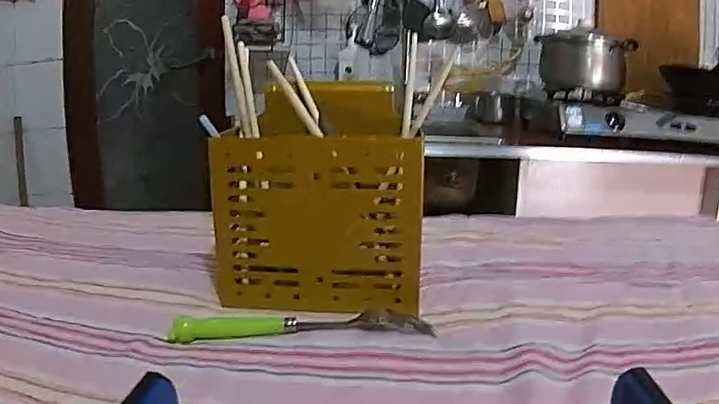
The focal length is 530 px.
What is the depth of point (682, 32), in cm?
159.0
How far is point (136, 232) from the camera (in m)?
0.517
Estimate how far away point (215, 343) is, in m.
0.330
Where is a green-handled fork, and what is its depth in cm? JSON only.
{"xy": [186, 330], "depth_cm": 32.8}
